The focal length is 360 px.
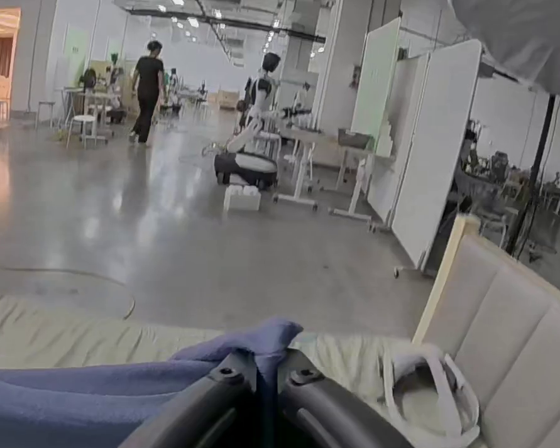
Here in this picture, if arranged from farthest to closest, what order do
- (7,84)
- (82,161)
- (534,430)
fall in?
(7,84) > (82,161) > (534,430)

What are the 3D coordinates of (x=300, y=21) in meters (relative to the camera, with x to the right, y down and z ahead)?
(0.415, -3.880, 6.164)

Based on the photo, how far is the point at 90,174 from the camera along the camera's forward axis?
3551mm

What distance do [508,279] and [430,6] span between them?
6.49 meters

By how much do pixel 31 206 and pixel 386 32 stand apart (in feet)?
12.59

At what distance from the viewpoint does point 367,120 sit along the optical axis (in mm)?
3685

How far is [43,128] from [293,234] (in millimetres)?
5018

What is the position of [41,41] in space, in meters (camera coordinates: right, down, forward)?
(-4.308, -3.271, 4.969)

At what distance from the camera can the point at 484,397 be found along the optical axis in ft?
2.10

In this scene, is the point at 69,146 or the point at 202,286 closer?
the point at 202,286

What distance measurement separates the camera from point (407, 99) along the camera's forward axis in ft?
10.68

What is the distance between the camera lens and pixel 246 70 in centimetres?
630.0

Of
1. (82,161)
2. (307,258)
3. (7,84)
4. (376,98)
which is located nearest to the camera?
(307,258)

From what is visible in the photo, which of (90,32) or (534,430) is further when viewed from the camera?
(90,32)

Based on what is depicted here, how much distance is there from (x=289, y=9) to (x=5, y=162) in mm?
5644

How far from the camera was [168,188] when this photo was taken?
355.9 cm

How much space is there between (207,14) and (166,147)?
309.4 centimetres

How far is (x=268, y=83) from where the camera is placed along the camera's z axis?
3.59m

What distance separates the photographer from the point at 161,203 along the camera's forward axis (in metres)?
3.13

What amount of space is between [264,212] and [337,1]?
3.93 m

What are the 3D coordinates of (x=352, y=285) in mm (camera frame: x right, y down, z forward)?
(477, 407, 2313)

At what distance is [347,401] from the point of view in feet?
0.25

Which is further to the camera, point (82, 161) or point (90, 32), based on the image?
point (90, 32)
